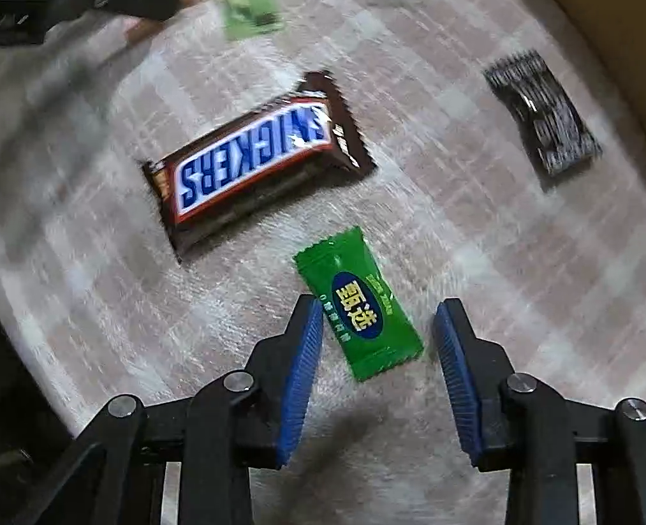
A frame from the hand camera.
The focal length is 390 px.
Input: Guess how far point 229,170 is from the lens. Give it in cm.
Output: 11.5 cm, roughly.
Input: the depth at point 60,87 (cm)?
Output: Depth: 14.7 cm.
Input: Compare the depth of point 205,72 and point 297,97; which is closer to the camera?
Output: Going with point 297,97.
Input: How far is point 622,408 from me, looking through this camera (cm)?
Output: Somewhere near 6.2 cm.
Input: Depth comparison between point 233,408 and point 361,453: which is farther?
Output: Point 361,453 sits farther back.
